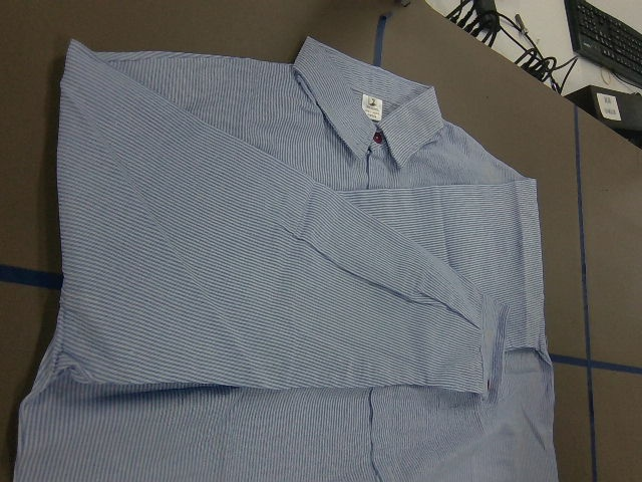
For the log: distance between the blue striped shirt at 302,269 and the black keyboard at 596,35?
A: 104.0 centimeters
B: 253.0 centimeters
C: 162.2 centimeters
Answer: A: 104.0 centimeters
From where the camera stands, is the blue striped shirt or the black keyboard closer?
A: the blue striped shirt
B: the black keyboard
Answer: A: the blue striped shirt
